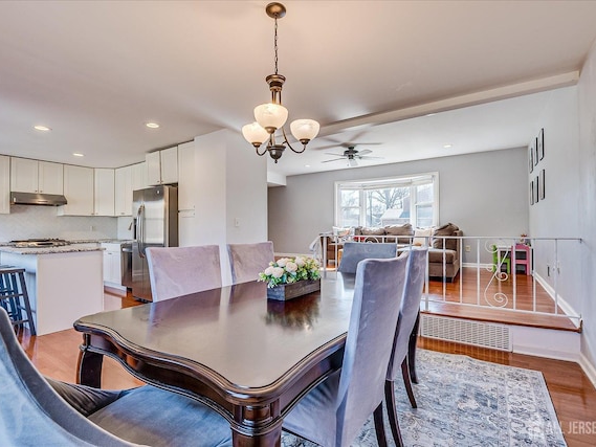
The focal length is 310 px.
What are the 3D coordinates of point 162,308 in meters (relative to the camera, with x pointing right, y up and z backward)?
(-0.67, -0.42, -1.54)

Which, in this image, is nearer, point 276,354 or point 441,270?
point 276,354

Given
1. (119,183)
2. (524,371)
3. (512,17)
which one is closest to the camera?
(512,17)

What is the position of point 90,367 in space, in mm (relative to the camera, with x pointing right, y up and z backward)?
(-912, -637, -1381)

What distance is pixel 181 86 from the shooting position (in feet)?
9.10

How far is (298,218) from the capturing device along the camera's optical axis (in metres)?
8.46

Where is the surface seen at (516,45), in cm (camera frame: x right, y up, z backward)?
(156, 127, -218)

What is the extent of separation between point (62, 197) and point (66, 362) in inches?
160

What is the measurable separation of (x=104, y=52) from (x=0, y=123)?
2.42 metres

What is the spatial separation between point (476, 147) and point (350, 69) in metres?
4.21

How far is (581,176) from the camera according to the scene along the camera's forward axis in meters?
2.48

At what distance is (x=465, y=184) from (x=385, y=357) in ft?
19.5

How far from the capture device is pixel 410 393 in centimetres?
190

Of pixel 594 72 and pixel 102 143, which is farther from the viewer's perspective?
pixel 102 143

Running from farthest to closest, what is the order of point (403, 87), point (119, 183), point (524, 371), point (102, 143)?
point (119, 183), point (102, 143), point (403, 87), point (524, 371)

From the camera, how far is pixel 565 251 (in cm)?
323

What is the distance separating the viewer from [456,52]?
2267 millimetres

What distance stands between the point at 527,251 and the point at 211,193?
5.04m

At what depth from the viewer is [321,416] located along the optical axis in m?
1.16

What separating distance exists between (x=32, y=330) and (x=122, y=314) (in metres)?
2.82

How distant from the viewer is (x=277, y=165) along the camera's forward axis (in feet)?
23.5

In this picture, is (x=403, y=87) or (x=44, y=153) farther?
(x=44, y=153)

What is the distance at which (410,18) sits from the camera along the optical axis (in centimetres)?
190
